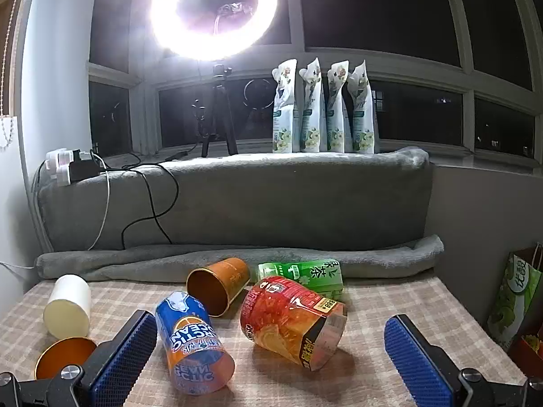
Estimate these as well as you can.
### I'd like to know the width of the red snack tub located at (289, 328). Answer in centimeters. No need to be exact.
8 centimeters

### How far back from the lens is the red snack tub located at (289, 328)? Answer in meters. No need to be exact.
0.26 meters

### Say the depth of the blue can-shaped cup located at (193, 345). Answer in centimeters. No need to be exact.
23 centimeters

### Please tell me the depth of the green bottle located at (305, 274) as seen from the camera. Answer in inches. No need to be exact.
14 inches

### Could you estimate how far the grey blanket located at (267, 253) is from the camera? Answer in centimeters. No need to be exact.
45 centimeters

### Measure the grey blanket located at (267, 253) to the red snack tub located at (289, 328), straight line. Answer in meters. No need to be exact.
0.21 meters

